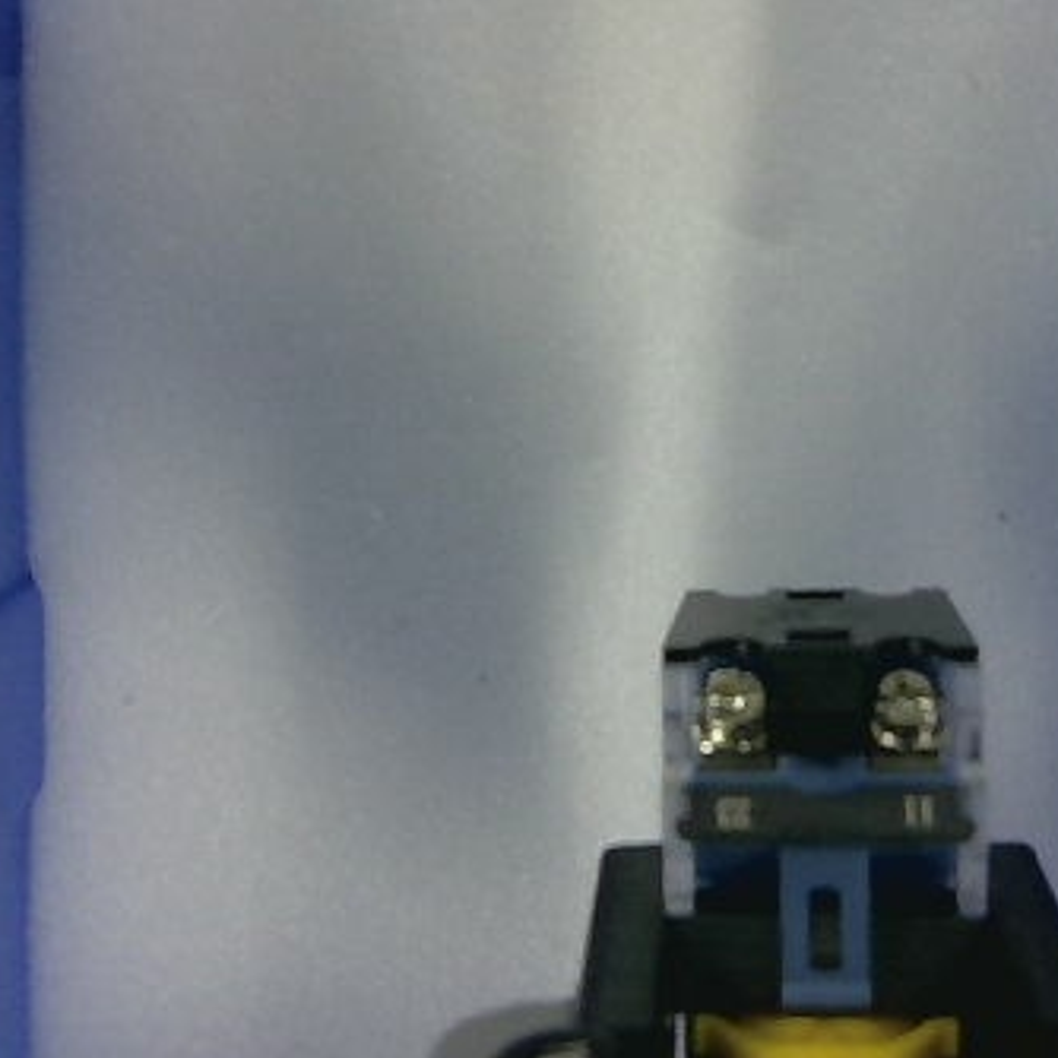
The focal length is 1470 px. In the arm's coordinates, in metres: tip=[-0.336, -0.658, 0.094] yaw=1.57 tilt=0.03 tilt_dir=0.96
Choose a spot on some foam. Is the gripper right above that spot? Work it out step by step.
Foam: at (647, 109)
Spot straight below the gripper: (814, 932)
Gap right in the image ≈ -0.017 m
Gap up in the image ≈ 0.094 m
Image right, in the arm's axes = (cos(yaw), sin(yaw)) = (cos(1.57), sin(1.57)) = (0.001, 1.000)
Image up, in the arm's axes = (-sin(yaw), cos(yaw)) = (-1.000, 0.001)
Move = gap right · image right + gap up · image up = -0.017 · (0.001, 1.000) + 0.094 · (-1.000, 0.001) = (-0.094, -0.017) m
Target = tip + move = (-0.336, -0.658) + (-0.094, -0.017) = (-0.430, -0.675) m
Distance to move = √((-0.094)² + (-0.017)²) = 0.096 m
Lined up (within 0.02 m)? 0.096 ≥ 0.02, so no
